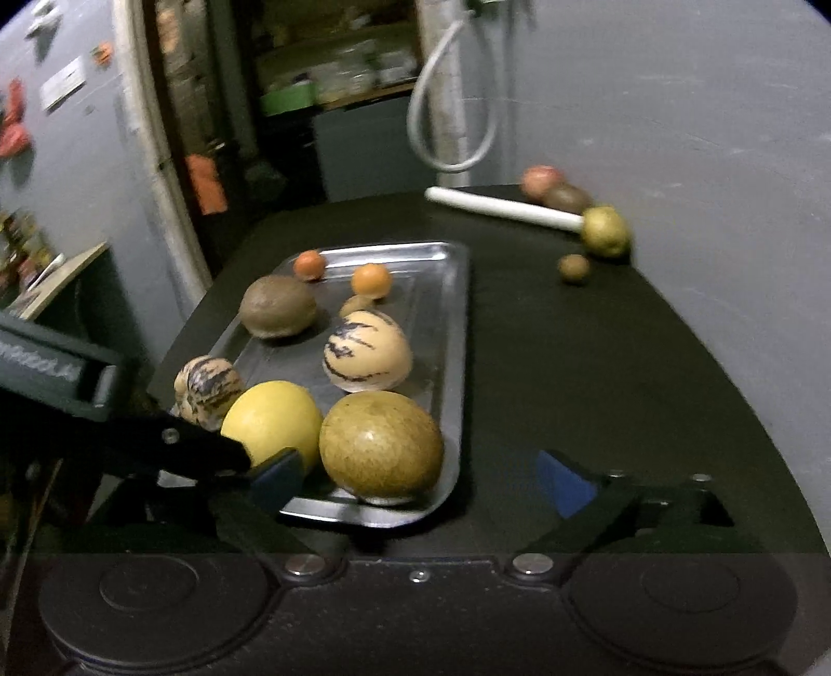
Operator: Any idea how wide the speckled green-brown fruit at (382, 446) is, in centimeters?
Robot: I'd put it at 5.5 cm.
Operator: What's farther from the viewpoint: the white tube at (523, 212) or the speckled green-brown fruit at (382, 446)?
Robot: It's the white tube.
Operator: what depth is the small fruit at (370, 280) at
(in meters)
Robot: Maybe 0.323 m.
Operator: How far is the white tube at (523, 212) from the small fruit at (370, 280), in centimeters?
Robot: Somewhere around 22.7 cm.
